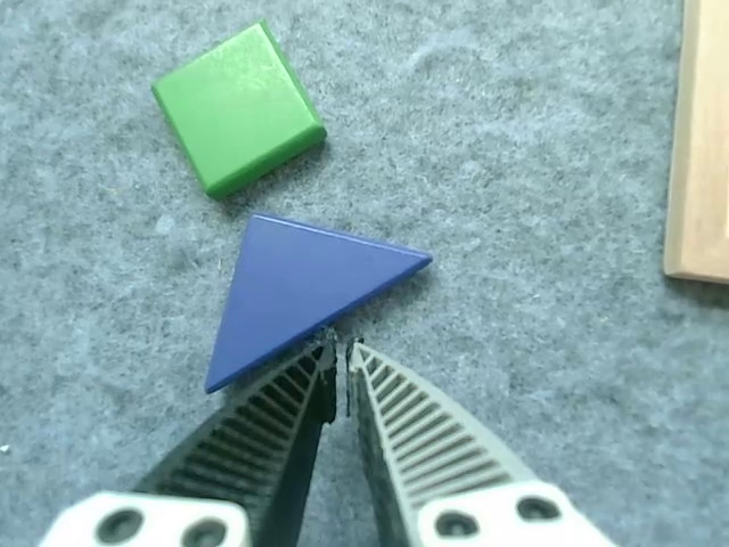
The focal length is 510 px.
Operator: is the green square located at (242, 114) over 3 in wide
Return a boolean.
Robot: false
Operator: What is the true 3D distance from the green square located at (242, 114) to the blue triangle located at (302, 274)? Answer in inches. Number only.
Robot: 1.8
